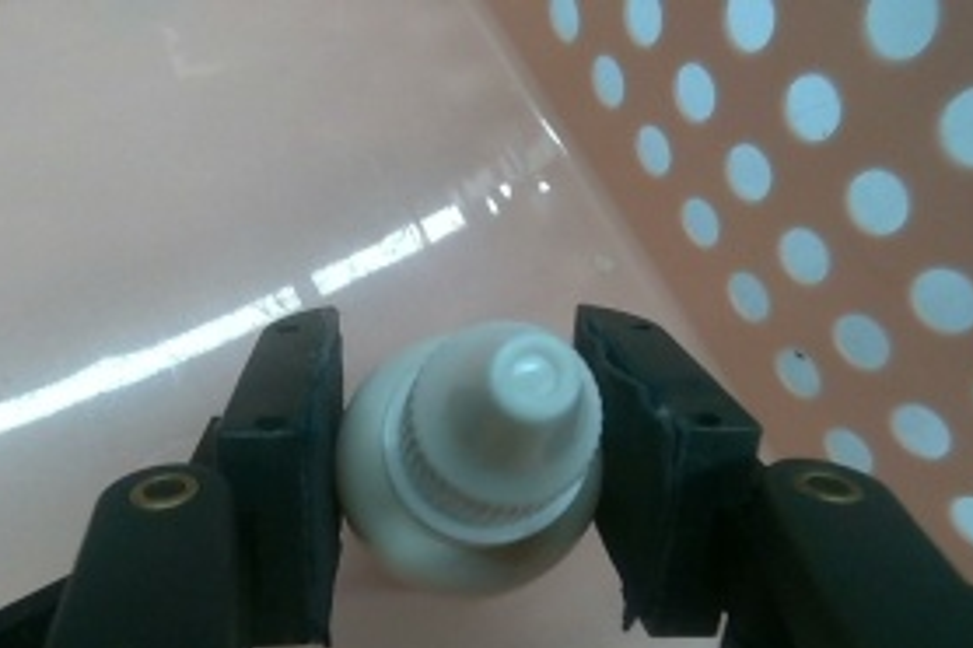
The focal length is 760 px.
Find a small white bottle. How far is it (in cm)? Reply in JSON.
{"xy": [470, 464], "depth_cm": 8.3}
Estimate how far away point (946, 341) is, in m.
0.098
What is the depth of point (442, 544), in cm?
9.3
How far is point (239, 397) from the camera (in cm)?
8.8
